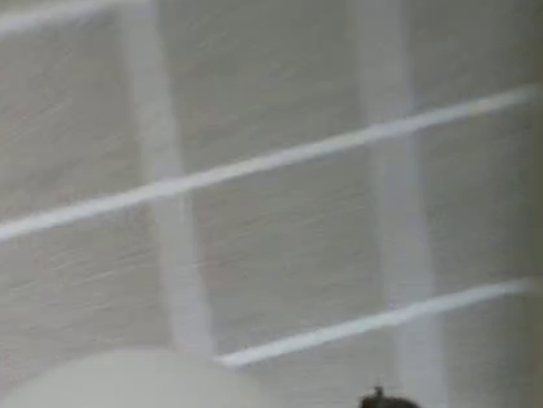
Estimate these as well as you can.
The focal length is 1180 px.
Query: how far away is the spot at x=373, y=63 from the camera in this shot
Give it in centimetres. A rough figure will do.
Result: About 27 cm.
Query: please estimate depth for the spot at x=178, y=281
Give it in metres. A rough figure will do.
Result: About 0.26 m.
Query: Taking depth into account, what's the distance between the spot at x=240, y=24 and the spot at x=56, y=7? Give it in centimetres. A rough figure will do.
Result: About 4 cm.
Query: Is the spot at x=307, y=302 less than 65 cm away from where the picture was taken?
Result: Yes.
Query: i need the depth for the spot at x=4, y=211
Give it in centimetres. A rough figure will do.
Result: About 25 cm.
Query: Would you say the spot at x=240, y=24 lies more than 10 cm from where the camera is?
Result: Yes.
